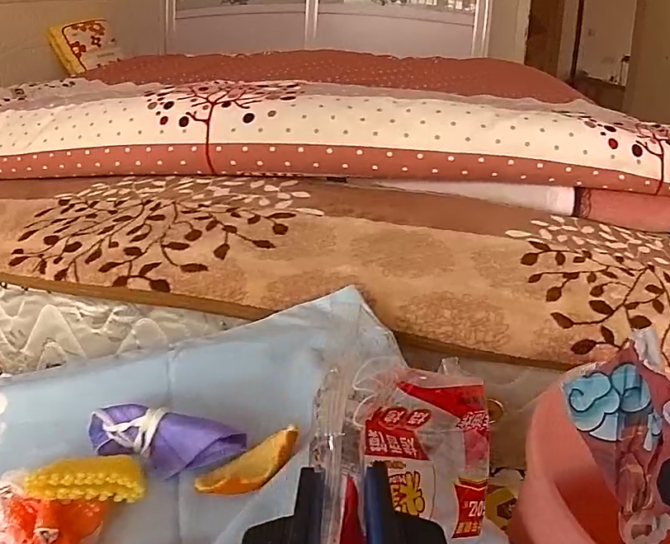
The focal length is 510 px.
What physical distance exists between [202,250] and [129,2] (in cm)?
230.4

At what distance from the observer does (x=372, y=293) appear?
46.3cm

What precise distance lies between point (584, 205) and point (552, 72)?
307.8 centimetres

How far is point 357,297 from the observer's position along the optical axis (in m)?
0.430

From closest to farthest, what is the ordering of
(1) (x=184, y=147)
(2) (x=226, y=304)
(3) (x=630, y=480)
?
1. (3) (x=630, y=480)
2. (2) (x=226, y=304)
3. (1) (x=184, y=147)

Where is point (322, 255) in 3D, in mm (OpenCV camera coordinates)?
(-13, -17, 512)

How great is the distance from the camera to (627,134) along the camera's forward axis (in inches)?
22.37

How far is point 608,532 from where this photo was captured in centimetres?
35.8

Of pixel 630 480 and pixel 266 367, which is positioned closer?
pixel 630 480

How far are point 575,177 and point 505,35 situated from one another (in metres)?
2.311

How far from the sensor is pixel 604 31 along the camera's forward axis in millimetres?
2857

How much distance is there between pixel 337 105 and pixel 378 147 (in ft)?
0.278

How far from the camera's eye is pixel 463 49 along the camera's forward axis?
2341mm

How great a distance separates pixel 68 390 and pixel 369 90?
56.2cm

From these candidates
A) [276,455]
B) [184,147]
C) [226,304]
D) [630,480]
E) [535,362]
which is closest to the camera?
[630,480]

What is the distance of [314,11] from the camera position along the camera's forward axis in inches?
94.89

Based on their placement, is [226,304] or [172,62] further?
[172,62]

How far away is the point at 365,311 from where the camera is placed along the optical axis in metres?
0.420

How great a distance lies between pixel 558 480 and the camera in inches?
13.49

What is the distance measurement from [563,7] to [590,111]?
98.52 inches

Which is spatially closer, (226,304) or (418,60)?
(226,304)

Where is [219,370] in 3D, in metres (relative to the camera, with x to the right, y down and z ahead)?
(-0.081, 0.068, 0.344)

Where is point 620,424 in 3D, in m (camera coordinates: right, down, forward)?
(0.109, 0.055, 0.166)
